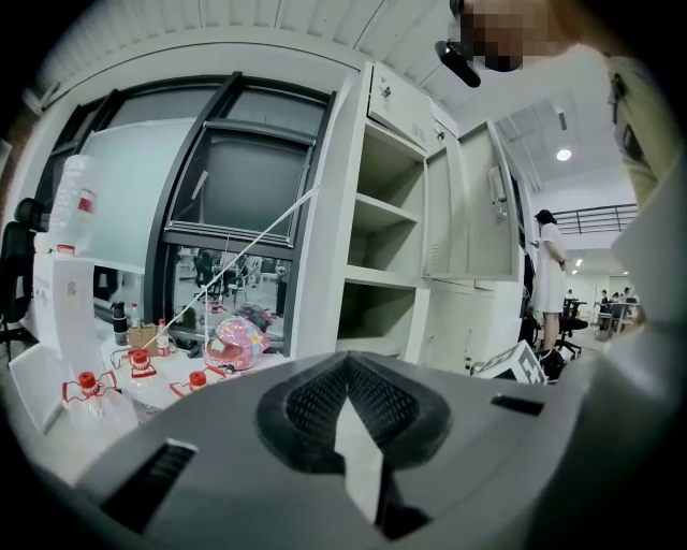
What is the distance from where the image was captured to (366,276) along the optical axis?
37.1cm

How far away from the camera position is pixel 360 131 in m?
0.360

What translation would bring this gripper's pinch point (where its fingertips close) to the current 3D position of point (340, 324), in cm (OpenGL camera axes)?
(-2.7, -18.0, -61.3)

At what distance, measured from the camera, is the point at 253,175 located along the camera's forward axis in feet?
3.112

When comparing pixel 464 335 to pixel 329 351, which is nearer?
pixel 329 351

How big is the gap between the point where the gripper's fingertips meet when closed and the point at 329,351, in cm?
26.2

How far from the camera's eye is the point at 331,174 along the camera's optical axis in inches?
20.53

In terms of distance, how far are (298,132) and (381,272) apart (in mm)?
1228

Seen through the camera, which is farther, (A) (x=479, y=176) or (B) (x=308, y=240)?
(B) (x=308, y=240)

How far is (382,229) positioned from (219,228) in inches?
36.24

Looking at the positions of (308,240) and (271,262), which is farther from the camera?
(271,262)

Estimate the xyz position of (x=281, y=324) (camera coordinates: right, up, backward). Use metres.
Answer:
(-0.468, -0.377, -1.127)

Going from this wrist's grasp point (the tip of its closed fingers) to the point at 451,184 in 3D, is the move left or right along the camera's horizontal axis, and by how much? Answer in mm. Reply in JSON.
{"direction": "right", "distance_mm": 286}

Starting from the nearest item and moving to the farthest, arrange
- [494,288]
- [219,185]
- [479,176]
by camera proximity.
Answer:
1. [479,176]
2. [494,288]
3. [219,185]

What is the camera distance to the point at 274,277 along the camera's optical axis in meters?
1.081

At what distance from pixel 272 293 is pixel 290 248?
37.0cm

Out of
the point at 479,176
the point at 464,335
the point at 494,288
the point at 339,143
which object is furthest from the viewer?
the point at 494,288

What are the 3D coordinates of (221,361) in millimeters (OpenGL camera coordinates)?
(-601, -427, -621)

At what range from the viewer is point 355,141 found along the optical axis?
35.5 centimetres

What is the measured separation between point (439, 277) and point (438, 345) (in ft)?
0.893

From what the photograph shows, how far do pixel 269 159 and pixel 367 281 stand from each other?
1178 mm

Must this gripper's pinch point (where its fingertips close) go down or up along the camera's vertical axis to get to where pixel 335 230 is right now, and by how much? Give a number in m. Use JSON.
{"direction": "up", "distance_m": 0.154}

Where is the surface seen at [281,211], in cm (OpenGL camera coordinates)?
(-43.0, 42.9, -102.2)

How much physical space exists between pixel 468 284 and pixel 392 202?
18.28 inches

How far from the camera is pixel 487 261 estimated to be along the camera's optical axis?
276 mm

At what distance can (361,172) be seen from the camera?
25.04 inches

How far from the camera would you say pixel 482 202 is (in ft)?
0.957
